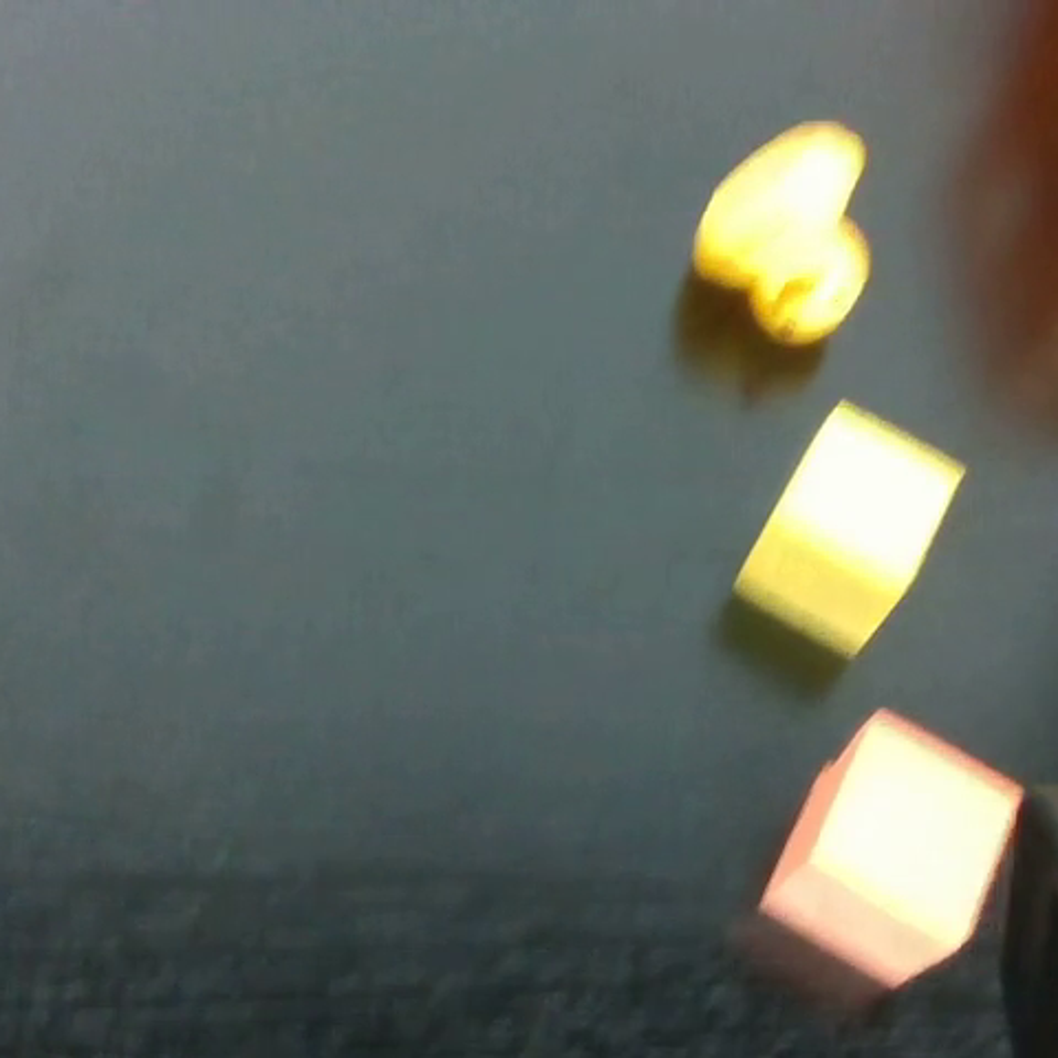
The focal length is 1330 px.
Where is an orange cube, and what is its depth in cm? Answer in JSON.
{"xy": [884, 871], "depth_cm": 27.7}
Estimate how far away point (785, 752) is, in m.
0.33
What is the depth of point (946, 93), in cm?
45.6
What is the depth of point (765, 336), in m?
0.39
